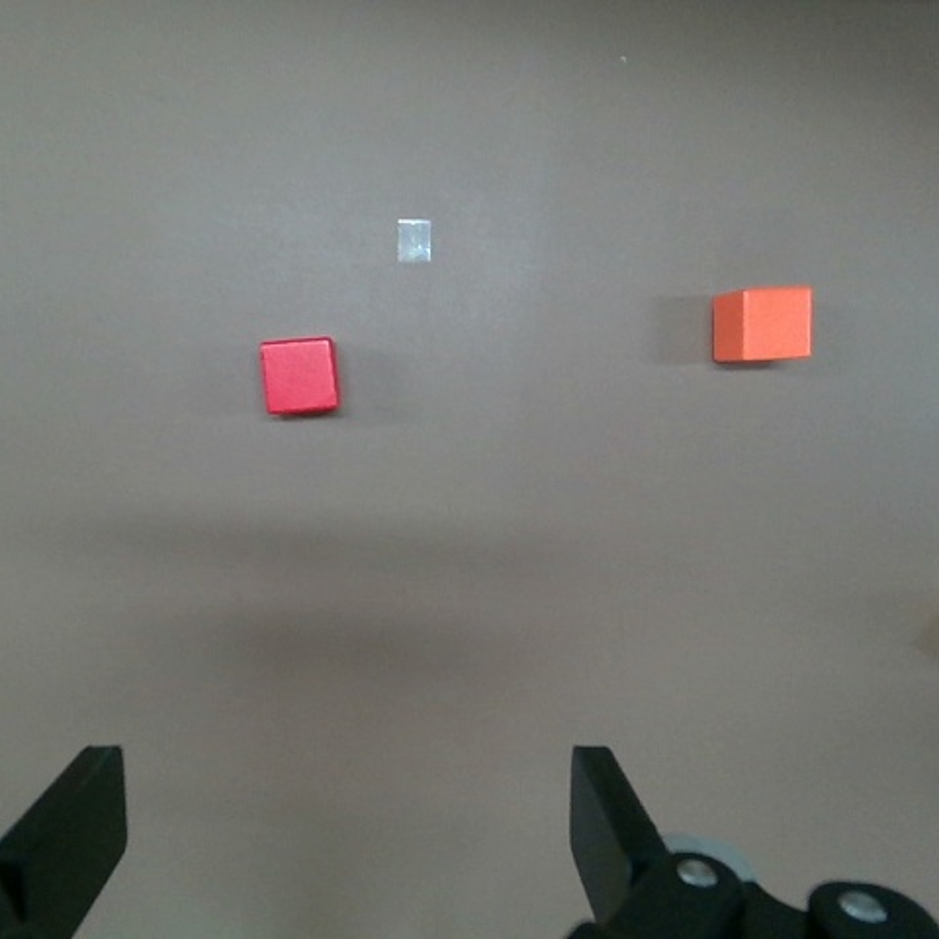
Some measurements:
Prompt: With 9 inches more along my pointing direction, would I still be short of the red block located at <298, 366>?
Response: yes

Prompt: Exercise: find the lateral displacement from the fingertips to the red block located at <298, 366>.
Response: It comes to 5.7 centimetres to the left.

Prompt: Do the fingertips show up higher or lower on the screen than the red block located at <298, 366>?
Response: In the picture, the fingertips appear lower than the red block located at <298, 366>.

